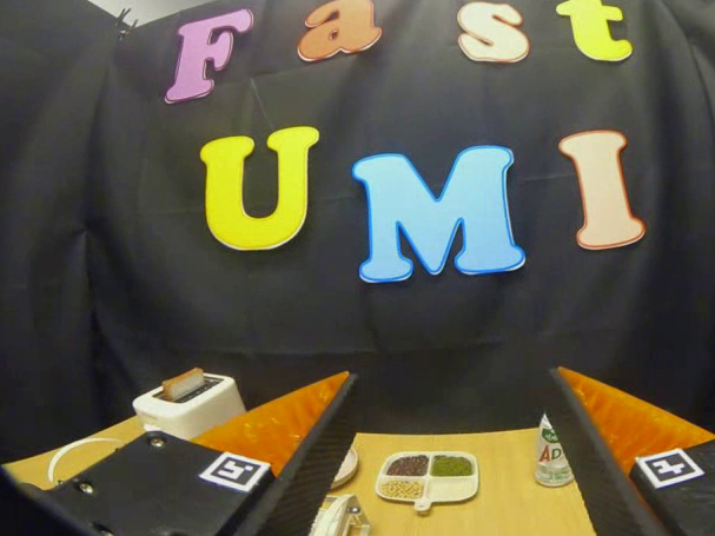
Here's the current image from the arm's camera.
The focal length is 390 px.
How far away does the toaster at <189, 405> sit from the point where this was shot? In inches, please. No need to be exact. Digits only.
22
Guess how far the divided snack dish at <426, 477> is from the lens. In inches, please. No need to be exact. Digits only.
20
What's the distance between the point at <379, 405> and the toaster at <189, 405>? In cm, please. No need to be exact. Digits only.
42
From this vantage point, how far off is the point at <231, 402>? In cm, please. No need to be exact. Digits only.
66
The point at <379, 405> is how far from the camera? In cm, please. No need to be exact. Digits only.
81
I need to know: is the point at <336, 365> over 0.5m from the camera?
Yes.
